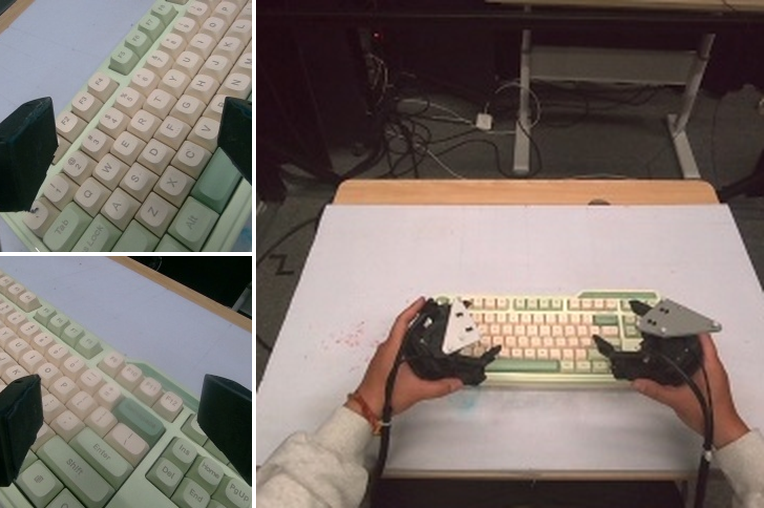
Is pixel (122, 286) nearer the camera than the Enter key near (101, 454) is?
Answer:
No
How far does the camera sit from pixel (183, 333) (metres)? Reply in plain English.
Answer:
Roughly 0.320 m from the viewpoint.
distance from the Enter key near (101, 454) to pixel (122, 286) (metres)? Reply in plain English.
Answer:
Around 0.304 m.
Depth reading at pixel (142, 346) (metres)? Reply in plain English.
Answer:
Around 0.276 m.
Does pixel (46, 419) sit beyond the 0.26 m mark from the camera?
Answer:
No
Is pixel (61, 398) or is pixel (131, 486) the farther one from the camera? Reply in plain English.
Answer:
The more distant is pixel (61, 398).
Pixel (100, 477) is less than 0.3 m from camera, true?
Answer:
Yes
Determine the distance from pixel (183, 333) to pixel (100, 477). Give it in metres. Reply in plain English.
Answer:
It comes to 0.242 m.
